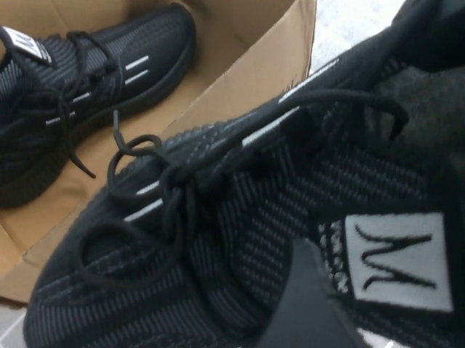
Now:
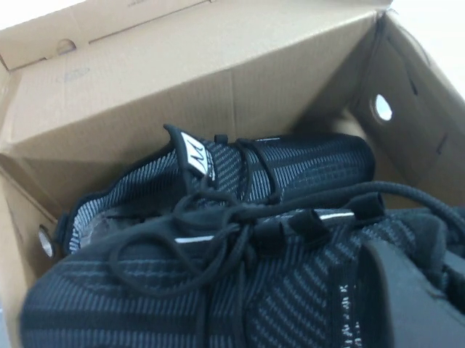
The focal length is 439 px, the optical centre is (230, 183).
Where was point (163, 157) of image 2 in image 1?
[7, 64]
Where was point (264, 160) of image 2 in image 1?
[96, 41]
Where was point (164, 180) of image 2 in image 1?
[14, 81]
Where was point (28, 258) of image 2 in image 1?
out of view
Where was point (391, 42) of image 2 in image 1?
out of view
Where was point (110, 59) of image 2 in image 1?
out of view
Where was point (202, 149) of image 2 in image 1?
[31, 41]
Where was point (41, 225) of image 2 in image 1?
out of view
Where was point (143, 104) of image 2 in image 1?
out of view
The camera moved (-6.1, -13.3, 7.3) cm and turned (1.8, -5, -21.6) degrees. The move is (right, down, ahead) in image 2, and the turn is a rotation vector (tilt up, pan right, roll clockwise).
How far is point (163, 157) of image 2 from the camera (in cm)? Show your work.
Same point in image 1: (7, 64)
Lens distortion: small
Corrected for the turn = (7, 64) rotated by (-1.8, 5, 21.6) degrees = (108, 19)
Disparity in y = 19 - 157 = -138 px
Pixels from centre = 19 - 183 = -164 px
Depth = (focal length * move down - pixels from centre * move ahead) / disparity = (439 * (-13.3) - (-164) * 7.3) / (-138) = (-5838.7 - (-1197.2)) / (-138) = -4641.5 / (-138) = 33.6 cm
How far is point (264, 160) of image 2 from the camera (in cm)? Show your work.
Same point in image 1: (96, 41)
Lens distortion: small
Corrected for the turn = (96, 41) rotated by (-1.8, 5, 21.6) degrees = (194, 27)
Disparity in y = 27 - 160 = -133 px
Pixels from centre = 27 - 183 = -156 px
Depth = (focal length * move down - pixels from centre * move ahead) / disparity = (439 * (-13.3) - (-156) * 7.3) / (-133) = (-5838.7 - (-1138.8)) / (-133) = -4699.9 / (-133) = 35.3 cm
